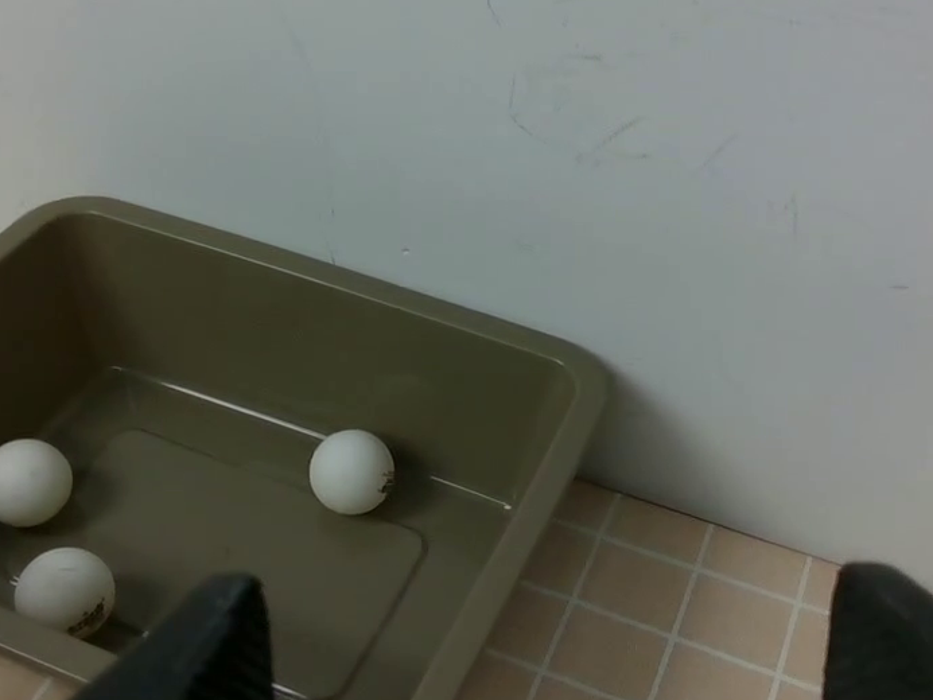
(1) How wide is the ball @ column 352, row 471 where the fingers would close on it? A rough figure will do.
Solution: 4cm.
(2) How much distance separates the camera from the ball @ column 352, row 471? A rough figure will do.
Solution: 57cm.
